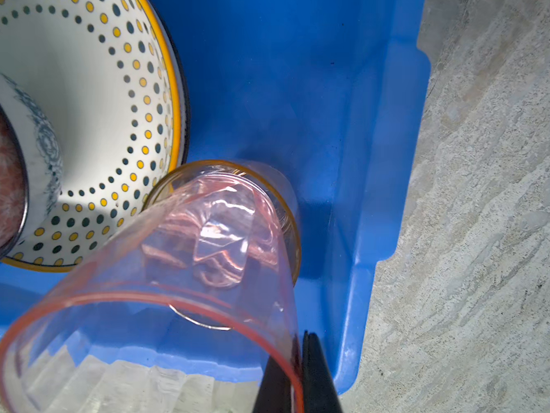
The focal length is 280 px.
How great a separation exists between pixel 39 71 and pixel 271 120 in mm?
159

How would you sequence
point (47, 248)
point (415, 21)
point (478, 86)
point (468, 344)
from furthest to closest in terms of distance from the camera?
point (468, 344) > point (47, 248) > point (478, 86) > point (415, 21)

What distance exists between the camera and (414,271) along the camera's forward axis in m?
0.229

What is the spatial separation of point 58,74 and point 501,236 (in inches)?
13.58

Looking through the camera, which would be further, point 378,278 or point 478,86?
point 378,278

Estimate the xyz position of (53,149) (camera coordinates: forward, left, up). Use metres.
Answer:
(0.170, 0.128, 0.031)

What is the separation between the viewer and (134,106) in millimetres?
192

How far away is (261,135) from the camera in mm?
215

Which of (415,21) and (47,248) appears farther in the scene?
(47,248)

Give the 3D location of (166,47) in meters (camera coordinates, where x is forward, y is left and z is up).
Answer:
(0.153, 0.059, 0.082)

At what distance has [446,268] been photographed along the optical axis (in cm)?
22.5

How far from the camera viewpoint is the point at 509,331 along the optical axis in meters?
0.230

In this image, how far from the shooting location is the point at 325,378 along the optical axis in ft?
0.239

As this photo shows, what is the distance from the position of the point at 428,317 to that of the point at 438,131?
0.485 feet

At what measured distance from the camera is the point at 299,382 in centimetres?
7.5

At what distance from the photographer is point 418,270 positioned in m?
0.229

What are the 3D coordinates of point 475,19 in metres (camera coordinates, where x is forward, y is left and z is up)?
(0.180, -0.142, 0.125)

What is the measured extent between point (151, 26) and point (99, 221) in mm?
134

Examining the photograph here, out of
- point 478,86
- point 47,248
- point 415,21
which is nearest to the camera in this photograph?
point 415,21

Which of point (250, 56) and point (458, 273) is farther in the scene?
point (458, 273)

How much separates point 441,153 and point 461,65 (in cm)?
6.1

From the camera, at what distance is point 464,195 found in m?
0.209

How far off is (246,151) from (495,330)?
0.832ft
